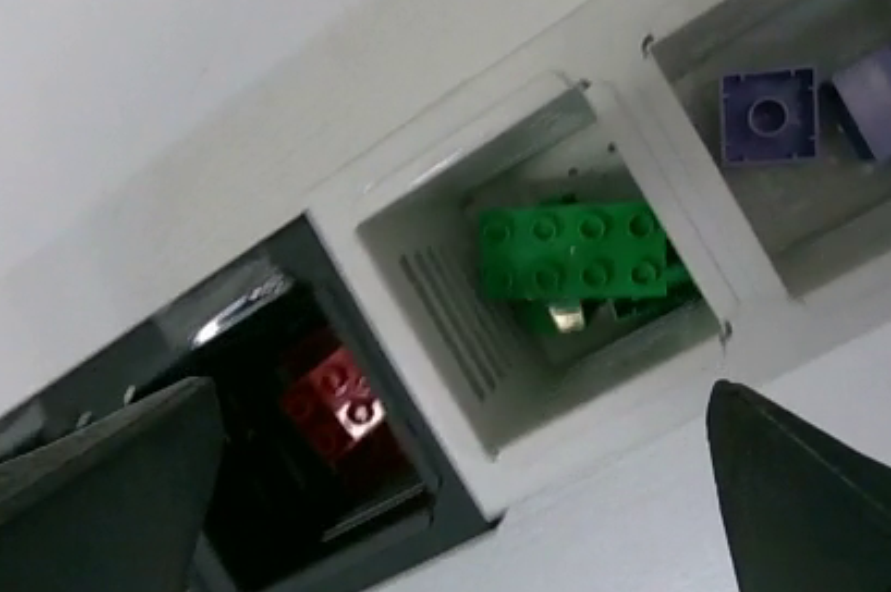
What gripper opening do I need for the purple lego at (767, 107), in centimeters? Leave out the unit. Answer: 3.2
